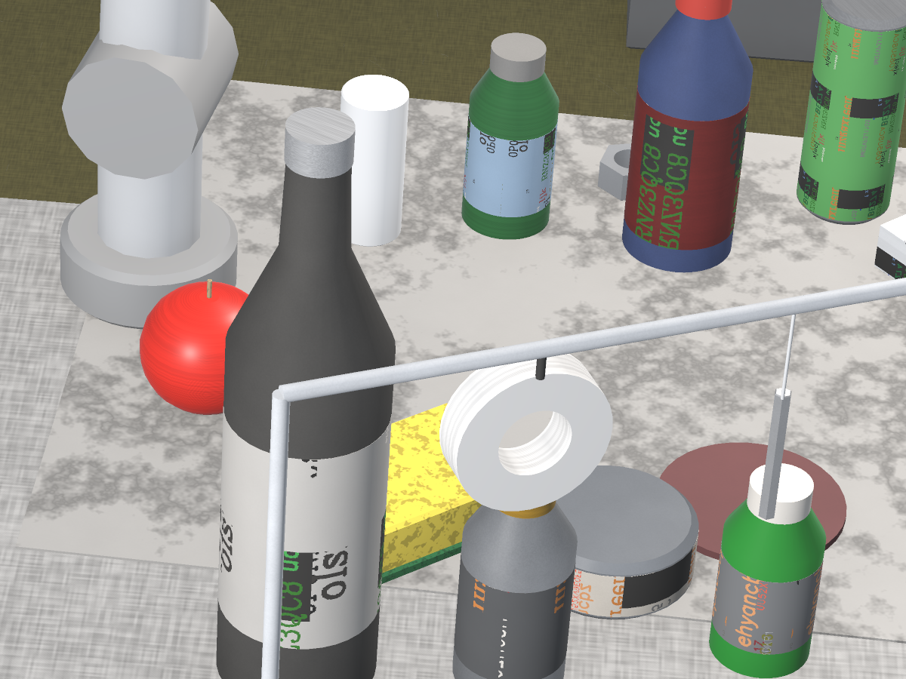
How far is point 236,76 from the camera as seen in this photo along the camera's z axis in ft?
11.082

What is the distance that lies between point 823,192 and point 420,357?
0.880ft

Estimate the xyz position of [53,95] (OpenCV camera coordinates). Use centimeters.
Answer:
(-35.4, -21.7, 333.4)

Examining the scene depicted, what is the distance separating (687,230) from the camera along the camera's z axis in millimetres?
2049

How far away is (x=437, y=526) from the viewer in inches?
72.13

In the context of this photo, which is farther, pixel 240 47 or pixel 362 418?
pixel 240 47

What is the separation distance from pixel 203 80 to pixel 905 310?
41.1cm

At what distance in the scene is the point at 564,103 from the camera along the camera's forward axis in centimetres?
337.3

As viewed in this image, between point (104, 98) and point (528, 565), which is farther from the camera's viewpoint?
point (104, 98)

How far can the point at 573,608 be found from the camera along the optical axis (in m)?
1.816

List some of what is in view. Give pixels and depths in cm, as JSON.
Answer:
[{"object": "cylinder", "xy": [377, 156], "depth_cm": 203.3}]

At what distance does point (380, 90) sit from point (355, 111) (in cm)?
2.1

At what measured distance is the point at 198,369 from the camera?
74.59 inches

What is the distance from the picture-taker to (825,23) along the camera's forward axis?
2.052 meters

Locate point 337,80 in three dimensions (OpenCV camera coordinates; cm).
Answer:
(-10.4, -23.3, 338.3)

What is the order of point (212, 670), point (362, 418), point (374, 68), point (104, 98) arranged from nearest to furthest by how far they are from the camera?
point (362, 418), point (212, 670), point (104, 98), point (374, 68)

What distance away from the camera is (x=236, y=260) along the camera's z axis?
2.015 meters

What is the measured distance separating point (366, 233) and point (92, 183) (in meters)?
1.192
